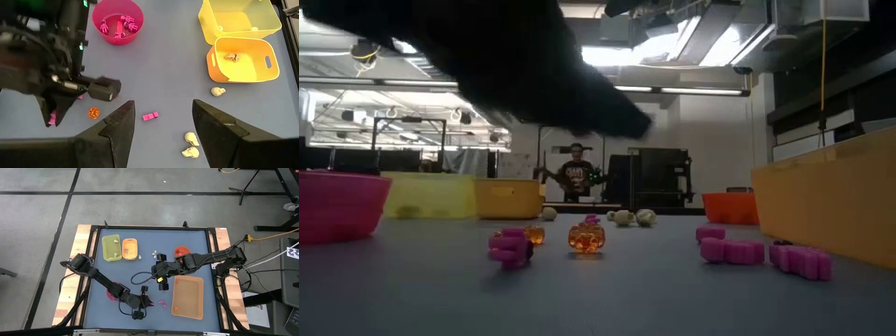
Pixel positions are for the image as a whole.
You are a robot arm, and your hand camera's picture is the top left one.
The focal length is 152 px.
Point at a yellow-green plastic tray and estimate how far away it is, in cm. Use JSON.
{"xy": [240, 18], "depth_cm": 46.0}
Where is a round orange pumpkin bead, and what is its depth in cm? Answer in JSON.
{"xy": [94, 112], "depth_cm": 30.6}
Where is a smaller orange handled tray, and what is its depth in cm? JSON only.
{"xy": [244, 59], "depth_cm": 41.1}
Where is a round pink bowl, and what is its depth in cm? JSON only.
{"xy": [117, 21], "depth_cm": 38.9}
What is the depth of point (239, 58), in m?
0.409
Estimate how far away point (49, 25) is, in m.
0.179
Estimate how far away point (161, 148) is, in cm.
31.4
